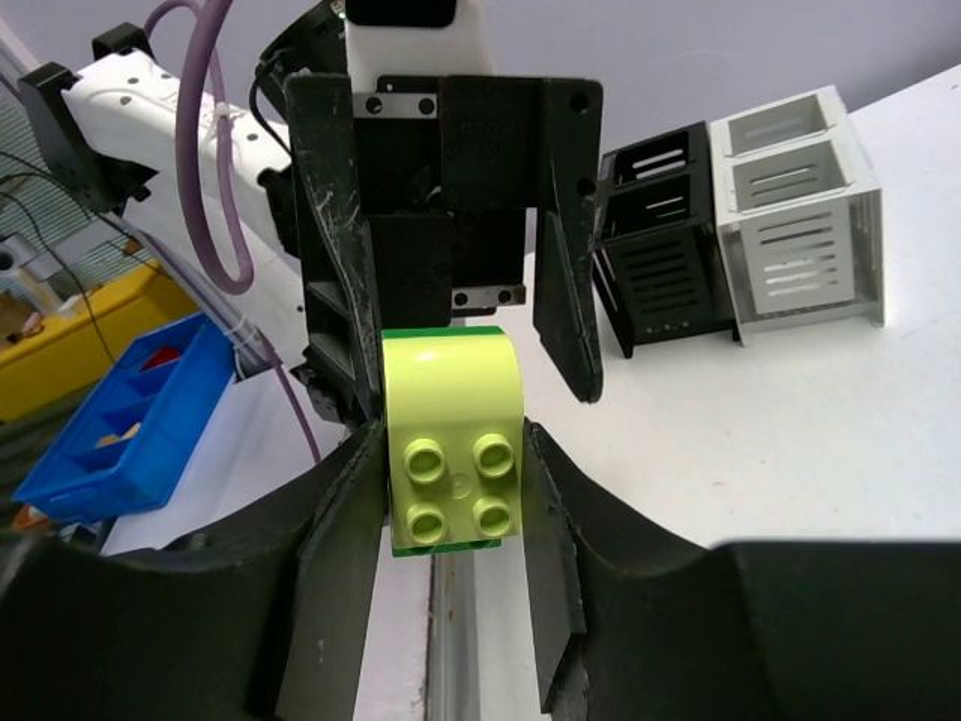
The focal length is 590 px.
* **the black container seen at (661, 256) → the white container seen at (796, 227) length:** 103 millimetres
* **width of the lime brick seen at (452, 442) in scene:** 30 millimetres
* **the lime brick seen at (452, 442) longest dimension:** 54 millimetres
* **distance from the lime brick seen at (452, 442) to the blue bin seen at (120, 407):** 947 millimetres
